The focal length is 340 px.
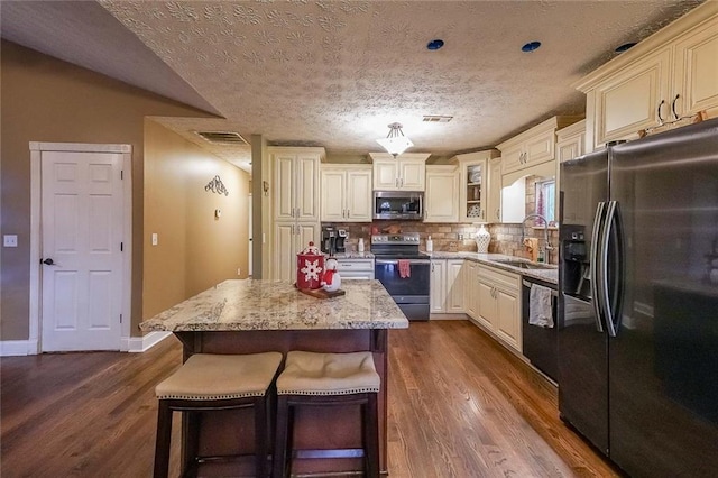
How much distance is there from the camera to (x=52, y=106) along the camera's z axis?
10.8 feet

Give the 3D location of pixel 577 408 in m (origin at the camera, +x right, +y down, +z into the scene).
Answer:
(1.32, 1.02, 2.03)

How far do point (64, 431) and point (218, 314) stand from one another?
155 centimetres

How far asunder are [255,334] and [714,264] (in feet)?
6.41

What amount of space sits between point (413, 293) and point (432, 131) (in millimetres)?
2054

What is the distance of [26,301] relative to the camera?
329 cm

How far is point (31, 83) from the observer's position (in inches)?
127

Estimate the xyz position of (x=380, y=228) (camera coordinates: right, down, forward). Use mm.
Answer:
(332, -162, 5117)

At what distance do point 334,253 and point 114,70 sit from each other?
3.10 meters

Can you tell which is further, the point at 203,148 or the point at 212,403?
the point at 203,148

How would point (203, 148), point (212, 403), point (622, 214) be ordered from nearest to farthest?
point (212, 403) → point (622, 214) → point (203, 148)

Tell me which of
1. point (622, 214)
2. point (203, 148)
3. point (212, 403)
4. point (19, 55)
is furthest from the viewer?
point (203, 148)

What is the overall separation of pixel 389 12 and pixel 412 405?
2475 mm

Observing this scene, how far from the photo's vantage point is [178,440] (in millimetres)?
2041

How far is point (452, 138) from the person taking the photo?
13.8 ft

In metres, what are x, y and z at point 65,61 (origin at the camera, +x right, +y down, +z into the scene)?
(-2.82, -1.71, 3.24)

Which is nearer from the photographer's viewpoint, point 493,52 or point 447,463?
point 447,463

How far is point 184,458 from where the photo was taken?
5.32 feet

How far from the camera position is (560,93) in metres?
2.83

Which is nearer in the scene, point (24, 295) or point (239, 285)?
point (239, 285)

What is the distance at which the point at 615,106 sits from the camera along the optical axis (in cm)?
213

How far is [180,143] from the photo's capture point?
4.08m

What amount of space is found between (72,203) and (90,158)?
18.8 inches
